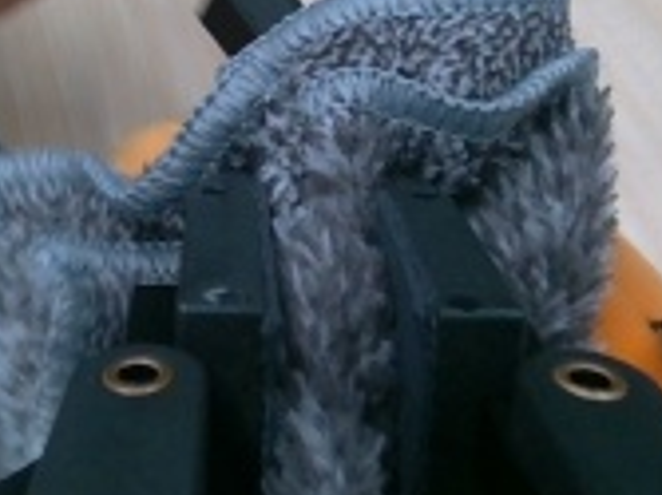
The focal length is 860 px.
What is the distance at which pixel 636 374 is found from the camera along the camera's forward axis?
74 mm

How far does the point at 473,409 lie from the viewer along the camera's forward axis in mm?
76

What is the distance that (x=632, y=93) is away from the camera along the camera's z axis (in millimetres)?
303

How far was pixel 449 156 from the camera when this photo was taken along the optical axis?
97 mm

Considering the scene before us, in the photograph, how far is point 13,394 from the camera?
0.308ft

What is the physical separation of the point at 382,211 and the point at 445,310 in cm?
1.9

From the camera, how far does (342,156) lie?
92 mm

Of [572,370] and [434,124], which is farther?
[434,124]

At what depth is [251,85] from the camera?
95mm

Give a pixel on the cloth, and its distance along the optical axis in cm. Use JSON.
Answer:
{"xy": [378, 132], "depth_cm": 9.3}

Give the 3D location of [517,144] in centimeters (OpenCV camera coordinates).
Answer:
(2.0, -1.2, 9.8)

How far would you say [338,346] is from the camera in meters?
0.08

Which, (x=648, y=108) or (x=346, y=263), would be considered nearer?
(x=346, y=263)

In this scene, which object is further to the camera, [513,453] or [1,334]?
[1,334]

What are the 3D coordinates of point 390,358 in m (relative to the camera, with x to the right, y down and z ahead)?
(0.005, 0.010, 0.084)

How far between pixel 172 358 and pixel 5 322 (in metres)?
0.03

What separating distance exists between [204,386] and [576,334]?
51 mm
